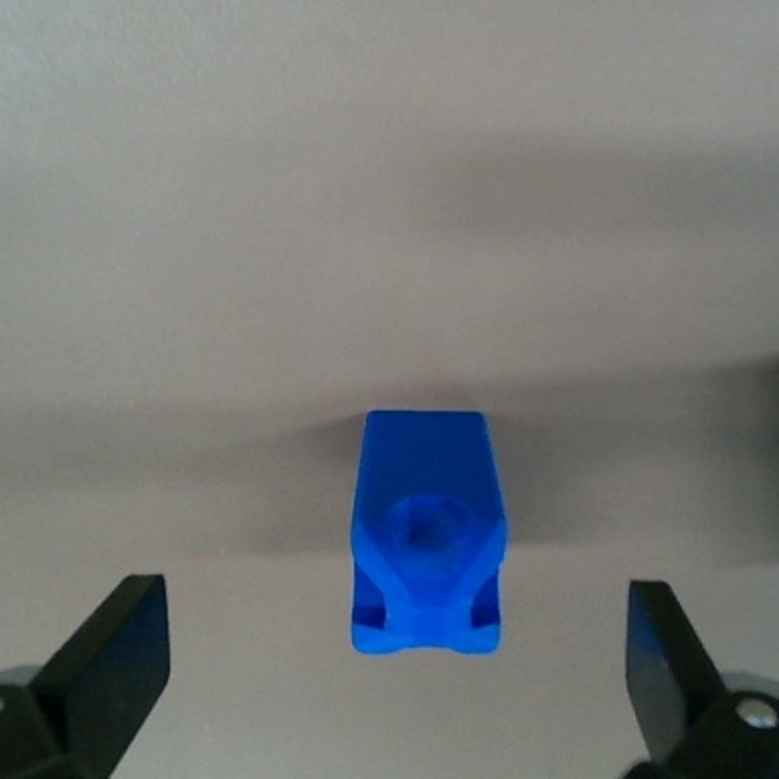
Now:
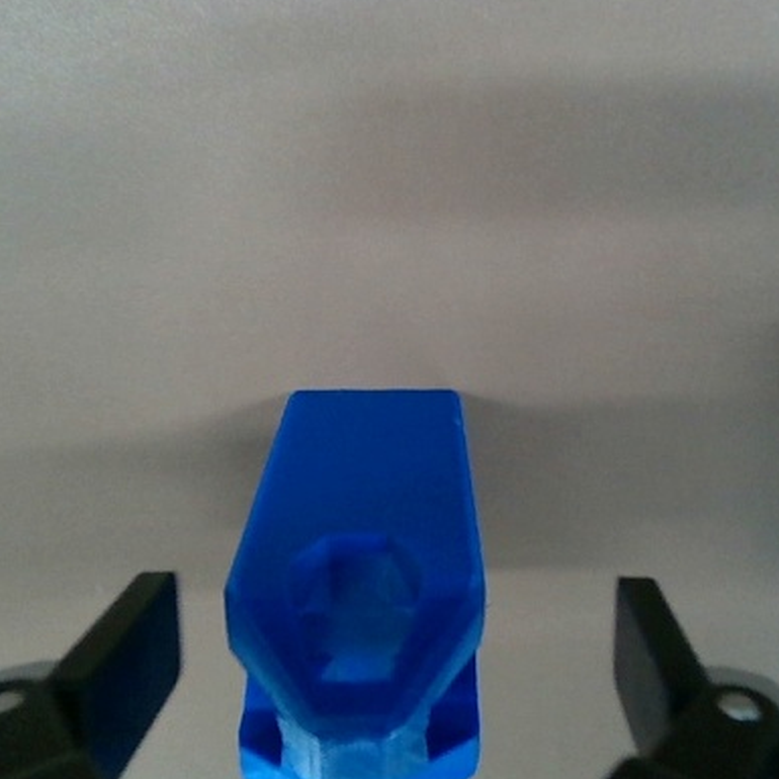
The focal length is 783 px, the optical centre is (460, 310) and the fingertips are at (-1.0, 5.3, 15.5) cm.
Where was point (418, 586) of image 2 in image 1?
[465, 526]
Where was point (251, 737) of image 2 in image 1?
[362, 618]
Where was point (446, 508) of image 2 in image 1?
[480, 483]
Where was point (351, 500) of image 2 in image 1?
[422, 478]
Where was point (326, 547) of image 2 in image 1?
[409, 503]
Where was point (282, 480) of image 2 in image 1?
[376, 465]
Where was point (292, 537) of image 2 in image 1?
[389, 496]
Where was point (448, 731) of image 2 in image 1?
[483, 615]
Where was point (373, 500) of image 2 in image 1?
[435, 478]
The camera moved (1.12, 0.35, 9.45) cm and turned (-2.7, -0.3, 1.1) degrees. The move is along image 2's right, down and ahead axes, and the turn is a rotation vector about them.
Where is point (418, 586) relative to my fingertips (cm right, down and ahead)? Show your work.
Match in image 1: (465, 526)
Lens distortion: small
Corrected for the turn = (465, 526) rotated by (2.7, 0.3, -1.1) degrees = (473, 487)
Disparity in y = 487 - 586 = -99 px
Pixels from centre = 487 - 310 = 177 px
Depth = (focal length × move down - pixels from centre × move ahead) / disparity = (783 × 0.35 - 177 × 9.45) / (-99) = (274.05 - 1672.65) / (-99) = -1398.6 / (-99) = 14.1 cm
Right of the camera = (x - centre x) × depth / focal length = (418 - 460) × 14.1 / 783 = -0.8 cm
Down from the camera = (y - centre y) × depth / focal length = (586 - 310) × 14.1 / 783 = 5.0 cm
From the fingertips = (right, down, depth) - fingertips = (-0.8, 5.0, 14.1) - (-1.0, 5.3, 15.5) = (0.2, -0.3, -1.4) cm
If I closed now, would that point be between the fingertips? yes
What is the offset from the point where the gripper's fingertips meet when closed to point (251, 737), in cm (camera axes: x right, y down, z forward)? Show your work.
Match in image 1: (362, 618)
Lens distortion: small
Corrected for the turn = (362, 618) rotated by (2.7, 0.3, -1.1) degrees = (373, 578)
Disparity in y = 578 - 737 = -159 px
Pixels from centre = 578 - 310 = 268 px
Depth = (focal length × move down - pixels from centre × move ahead) / disparity = (783 × 0.35 - 268 × 9.45) / (-159) = (274.05 - 2532.6) / (-159) = -2258.55 / (-159) = 14.2 cm
Right of the camera = (x - centre x) × depth / focal length = (251 - 460) × 14.2 / 783 = -3.8 cm
Down from the camera = (y - centre y) × depth / focal length = (737 - 310) × 14.2 / 783 = 7.7 cm
From the fingertips = (right, down, depth) - fingertips = (-3.8, 7.7, 14.2) - (-1.0, 5.3, 15.5) = (-2.8, 2.4, -1.3) cm
If I closed now, would that point be between the fingertips? no
